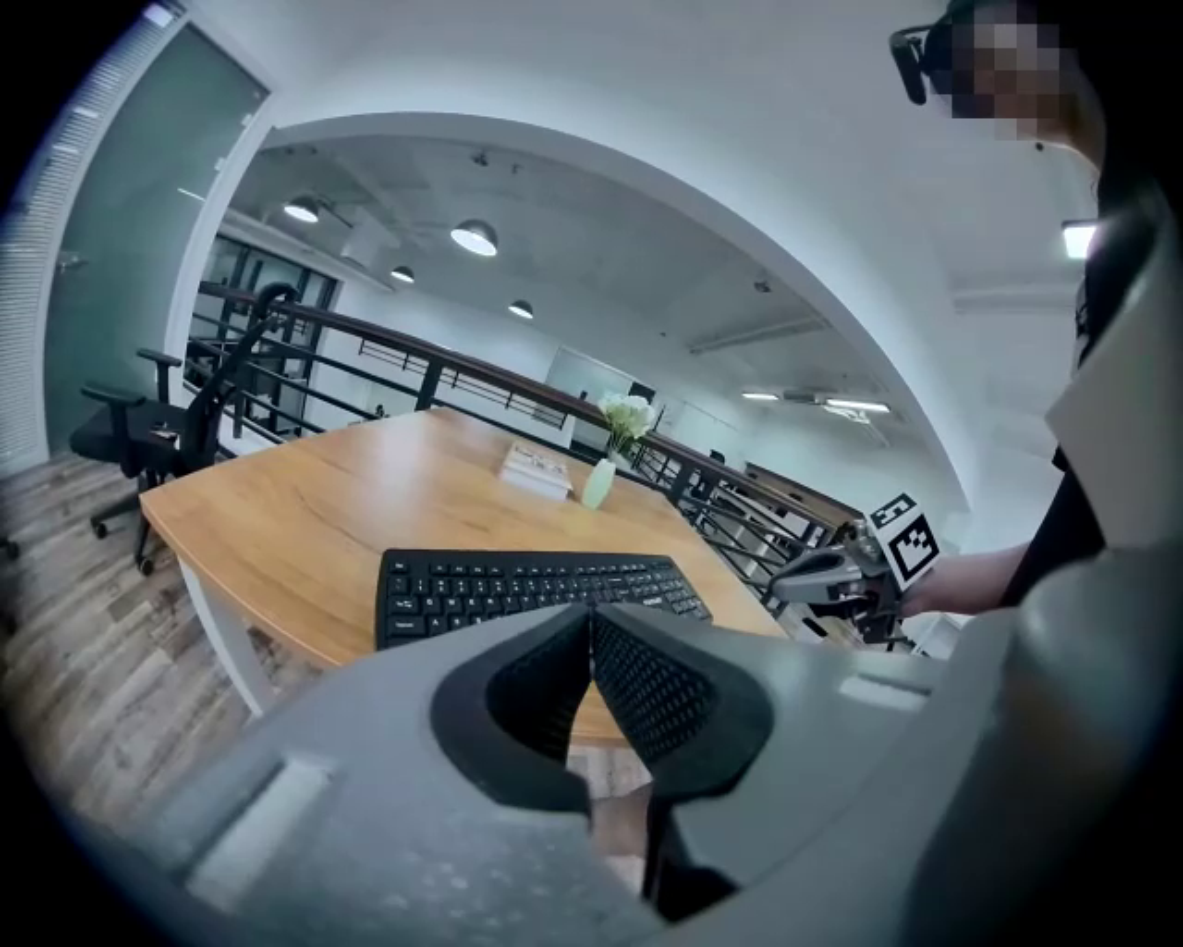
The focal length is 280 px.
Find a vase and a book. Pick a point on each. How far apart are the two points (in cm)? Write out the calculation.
Vase: pixel (601, 474), depth ≈ 67.9 cm
Book: pixel (527, 468), depth ≈ 67.0 cm
Difference across the image ≈ 18.1 cm
Depth difference = 67.9 − 67.0 = 0.9 cm
Total distance = √(difference across the image² + depth difference²) = √(18.1² + 0.9²) = 18.1 cm
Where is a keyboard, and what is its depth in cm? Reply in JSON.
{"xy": [433, 592], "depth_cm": 22.6}
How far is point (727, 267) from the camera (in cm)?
286.4
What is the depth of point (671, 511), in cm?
104.5
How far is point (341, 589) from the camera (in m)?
0.20
